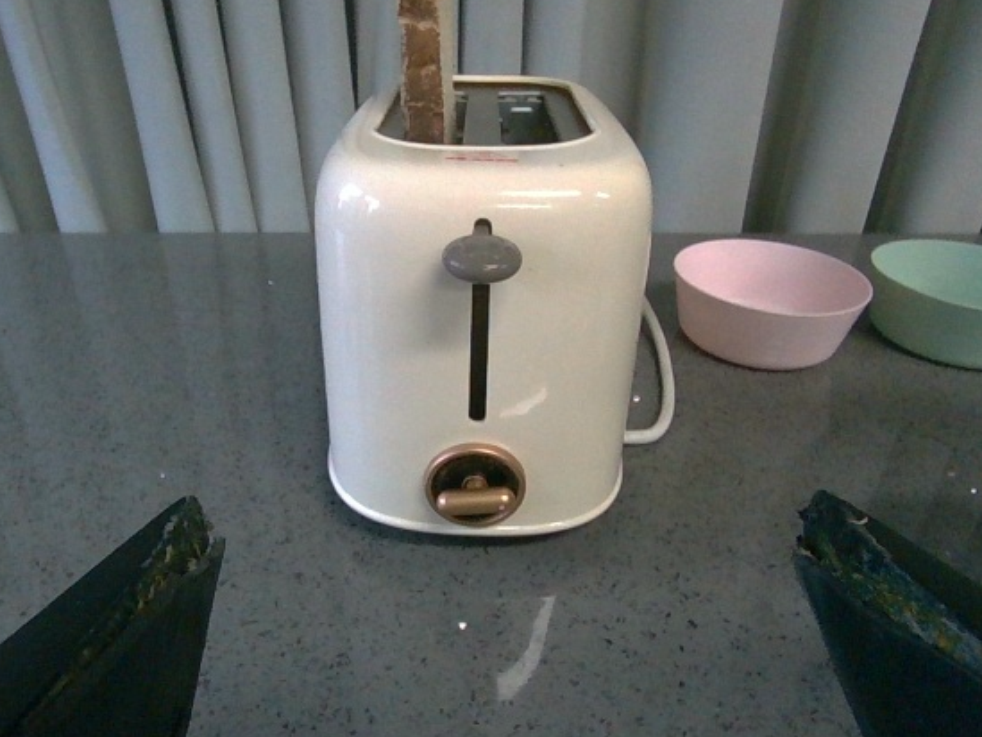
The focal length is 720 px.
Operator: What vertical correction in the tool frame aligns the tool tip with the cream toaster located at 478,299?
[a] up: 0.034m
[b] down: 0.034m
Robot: b
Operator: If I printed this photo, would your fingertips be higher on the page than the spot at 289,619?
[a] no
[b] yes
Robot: b
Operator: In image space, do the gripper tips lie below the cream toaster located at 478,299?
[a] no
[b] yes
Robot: b
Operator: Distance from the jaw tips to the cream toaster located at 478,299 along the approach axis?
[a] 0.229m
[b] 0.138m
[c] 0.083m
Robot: b
